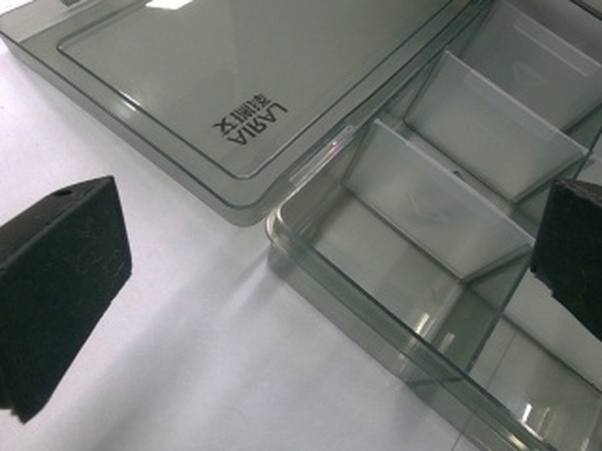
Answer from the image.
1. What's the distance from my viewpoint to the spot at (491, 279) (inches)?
The camera is 5.4 inches from the spot at (491, 279).
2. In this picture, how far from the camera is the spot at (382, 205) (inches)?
That's 6.2 inches.
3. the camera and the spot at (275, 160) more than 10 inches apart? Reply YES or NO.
NO
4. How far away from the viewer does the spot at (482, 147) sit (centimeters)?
The camera is 16.8 centimeters from the spot at (482, 147).
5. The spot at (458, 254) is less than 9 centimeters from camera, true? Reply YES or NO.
NO
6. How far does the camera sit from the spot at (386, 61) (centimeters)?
Depth: 20.1 centimeters.
